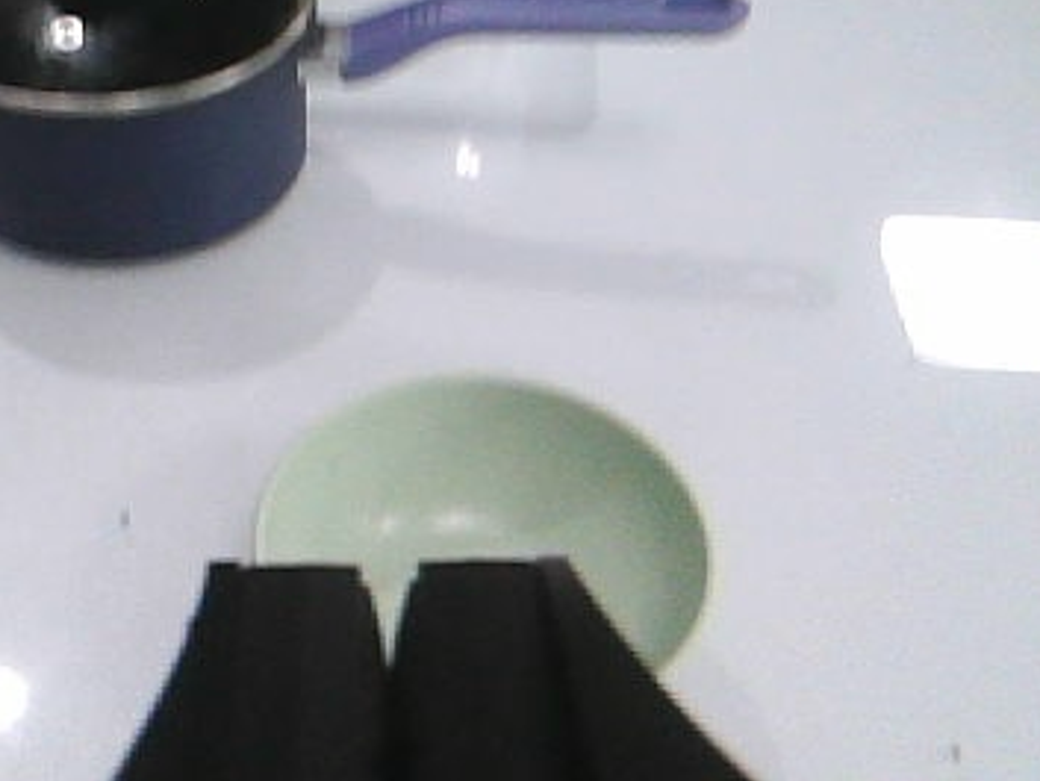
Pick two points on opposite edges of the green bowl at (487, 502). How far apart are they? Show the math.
True span ≈ 13.5 cm
Edge pixels: (261, 504), (705, 529)
Apparent span = √((705 − 261)² + (529 − 504)²) = 445 px
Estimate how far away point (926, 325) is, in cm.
58.5
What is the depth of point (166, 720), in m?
0.093
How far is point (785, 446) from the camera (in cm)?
53.6
